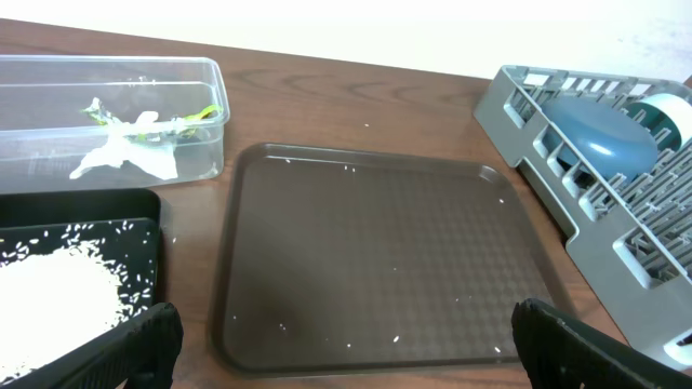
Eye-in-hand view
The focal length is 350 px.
Question: How far in front of the end effector tip, along its axis, is the black tray seen at 383,260? Reply in plain English.
Answer: About 27.0 cm, forward only.

Question: Compared with the jaws, is the black tray seen at 383,260 on the left or the right? Reply in plain English.
Answer: Right, judging by the image.

